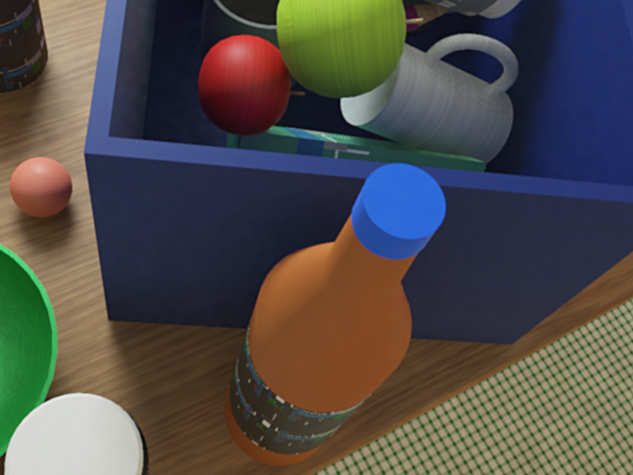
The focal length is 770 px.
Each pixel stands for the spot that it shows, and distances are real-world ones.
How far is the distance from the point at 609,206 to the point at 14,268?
1.195 feet

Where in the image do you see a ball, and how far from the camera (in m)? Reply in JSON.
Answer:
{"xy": [40, 187], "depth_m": 0.531}

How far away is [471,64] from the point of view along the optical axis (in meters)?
0.695

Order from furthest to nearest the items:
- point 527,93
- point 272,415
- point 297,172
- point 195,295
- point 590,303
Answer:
point 590,303, point 527,93, point 195,295, point 272,415, point 297,172

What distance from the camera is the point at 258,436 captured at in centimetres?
46.5

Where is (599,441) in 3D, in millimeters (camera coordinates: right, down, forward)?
(512, 369, 1410)

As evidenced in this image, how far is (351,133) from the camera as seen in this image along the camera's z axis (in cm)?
64.6

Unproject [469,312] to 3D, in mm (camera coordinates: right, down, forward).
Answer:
(104, 51, 529)

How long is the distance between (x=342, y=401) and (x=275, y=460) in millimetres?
153

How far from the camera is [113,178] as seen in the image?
0.366 meters

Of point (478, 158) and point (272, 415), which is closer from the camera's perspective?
point (272, 415)

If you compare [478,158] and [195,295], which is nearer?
[195,295]

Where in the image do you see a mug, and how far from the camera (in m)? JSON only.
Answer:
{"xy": [441, 102], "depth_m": 0.535}

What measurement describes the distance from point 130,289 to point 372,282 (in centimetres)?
23.8

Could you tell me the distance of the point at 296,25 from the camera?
1.430ft

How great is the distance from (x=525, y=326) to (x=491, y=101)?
164 millimetres

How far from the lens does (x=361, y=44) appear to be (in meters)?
0.431

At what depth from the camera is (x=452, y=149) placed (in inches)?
22.24

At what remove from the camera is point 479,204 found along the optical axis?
0.392 m

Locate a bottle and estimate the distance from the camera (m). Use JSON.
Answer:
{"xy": [332, 322], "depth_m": 0.327}
